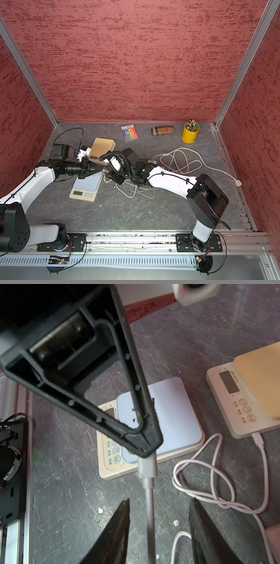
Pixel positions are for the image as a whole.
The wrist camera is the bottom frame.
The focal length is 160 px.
Estimate the sideways and vertical offset of the plug @ <147, 464> from the gripper's line of sight. In meters, please. A rough figure will do. Use a full sentence.
The lateral and vertical move bringing the gripper in line with the plug @ <147, 464> is 0.01 m to the left and 0.03 m up.

distance camera the plug @ <147, 464>
In meters, please. A rough figure will do. Use a full sentence.
The camera depth at the plug @ <147, 464> is 0.08 m.

